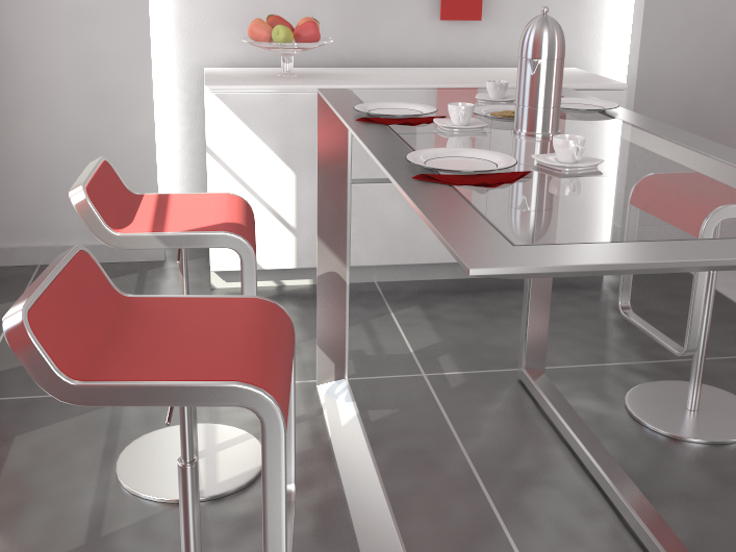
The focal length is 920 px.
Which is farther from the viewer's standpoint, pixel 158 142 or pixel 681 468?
pixel 158 142

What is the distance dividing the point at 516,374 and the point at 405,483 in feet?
2.72

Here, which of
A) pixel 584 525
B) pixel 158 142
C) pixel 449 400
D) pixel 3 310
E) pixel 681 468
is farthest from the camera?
pixel 158 142

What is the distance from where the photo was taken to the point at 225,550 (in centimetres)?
227

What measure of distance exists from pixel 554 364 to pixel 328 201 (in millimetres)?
1064

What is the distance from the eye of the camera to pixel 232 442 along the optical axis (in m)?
2.74

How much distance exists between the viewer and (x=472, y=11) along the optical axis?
14.3 ft

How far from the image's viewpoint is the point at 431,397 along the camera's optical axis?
3.06m

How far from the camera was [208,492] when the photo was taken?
2487 mm

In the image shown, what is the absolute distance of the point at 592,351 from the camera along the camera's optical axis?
344 centimetres

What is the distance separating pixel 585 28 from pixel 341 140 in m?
2.24

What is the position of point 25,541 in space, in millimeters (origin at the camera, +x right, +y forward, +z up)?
(-841, 2288, -649)

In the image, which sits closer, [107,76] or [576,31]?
[107,76]

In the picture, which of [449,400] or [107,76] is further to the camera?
[107,76]

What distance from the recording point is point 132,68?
4.05 metres

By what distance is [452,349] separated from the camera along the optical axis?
3.44m

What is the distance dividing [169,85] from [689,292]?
100 inches

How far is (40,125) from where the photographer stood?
406 centimetres

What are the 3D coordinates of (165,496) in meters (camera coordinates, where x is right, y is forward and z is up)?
(-0.54, 2.46, -0.58)

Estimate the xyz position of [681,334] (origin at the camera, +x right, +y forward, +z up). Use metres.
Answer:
(1.22, 3.61, -0.23)

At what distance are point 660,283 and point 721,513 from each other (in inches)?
72.9

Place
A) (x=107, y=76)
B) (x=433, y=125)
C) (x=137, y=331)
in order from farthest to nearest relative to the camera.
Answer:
(x=107, y=76) > (x=433, y=125) > (x=137, y=331)

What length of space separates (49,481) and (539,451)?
4.57 ft
